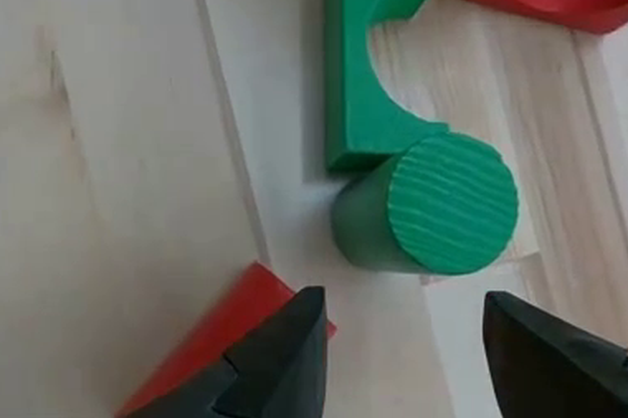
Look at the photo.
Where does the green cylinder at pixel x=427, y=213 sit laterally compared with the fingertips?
0.2 cm right.

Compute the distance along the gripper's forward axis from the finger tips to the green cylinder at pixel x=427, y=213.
0.7 cm.

